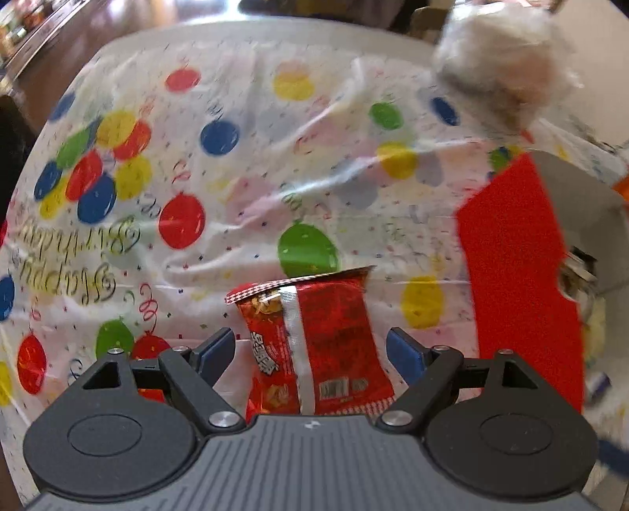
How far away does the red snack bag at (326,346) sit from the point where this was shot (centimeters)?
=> Approximately 17.1 centimeters.
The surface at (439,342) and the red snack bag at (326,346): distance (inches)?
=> Approximately 4.2 inches.
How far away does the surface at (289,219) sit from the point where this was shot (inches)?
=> Approximately 9.0 inches.
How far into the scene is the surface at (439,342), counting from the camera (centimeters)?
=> Approximately 21.7 centimeters.
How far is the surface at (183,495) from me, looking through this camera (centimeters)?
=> Approximately 3.3 centimeters.
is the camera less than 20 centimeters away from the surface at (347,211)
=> Nope.
